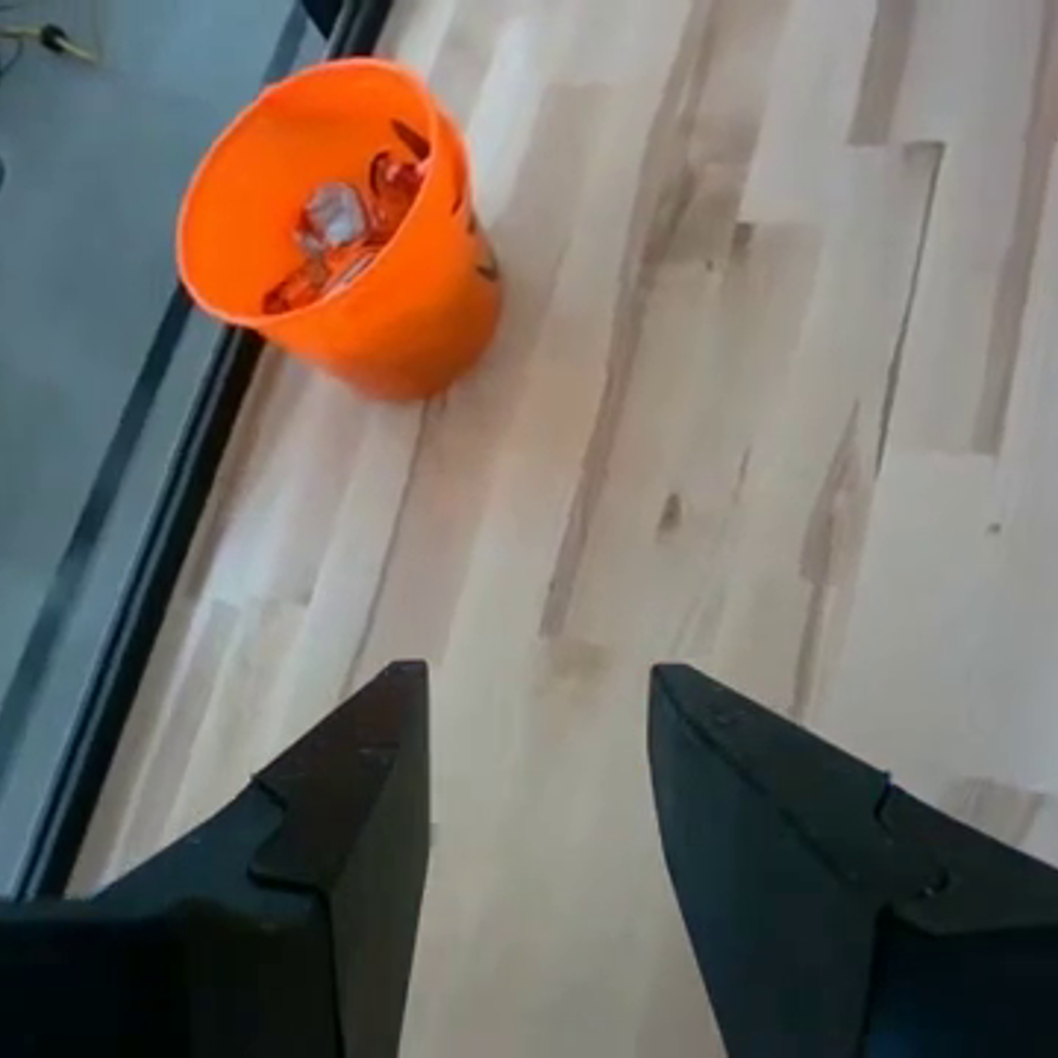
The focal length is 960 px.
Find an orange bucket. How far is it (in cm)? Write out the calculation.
Position in the image: (392, 333)
Endpoints: (216, 145), (499, 289)
Apparent size = √((499 − 216)² + (289 − 145)²) = 318 px
Real size ≈ 16.3 cm
Distance from the camera = focal length × real size ÷ apparent size = 960 × 16.3 ÷ 318 = 49.2 cm
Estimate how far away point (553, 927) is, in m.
0.399
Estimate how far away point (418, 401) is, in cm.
52.1
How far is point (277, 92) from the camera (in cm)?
48.0
